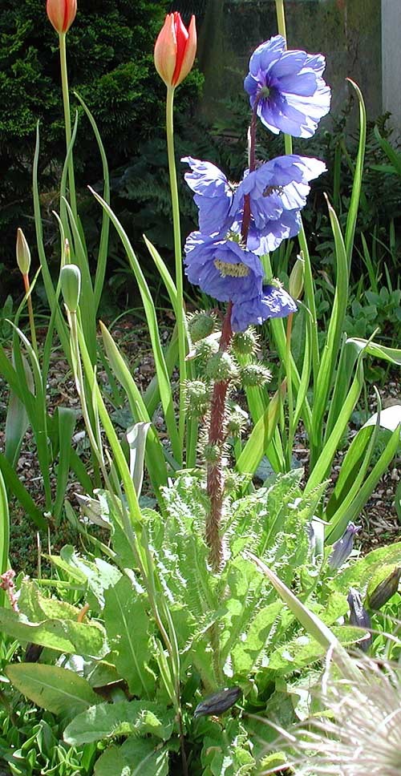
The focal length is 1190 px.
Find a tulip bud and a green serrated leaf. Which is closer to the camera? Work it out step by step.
Tulip bud: pixel (175, 50), depth: about 105.3 cm
Green serrated leaf: pixel (129, 636), depth: about 92.7 cm
Depths: 92.7 < 105.3
Closer to the camera: green serrated leaf
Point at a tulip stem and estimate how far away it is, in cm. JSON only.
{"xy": [178, 256], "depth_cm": 115.1}
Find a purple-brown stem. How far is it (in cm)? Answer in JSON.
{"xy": [219, 406], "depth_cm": 91.4}
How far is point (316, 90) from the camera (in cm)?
85.9
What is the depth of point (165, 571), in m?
0.98
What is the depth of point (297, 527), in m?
1.04
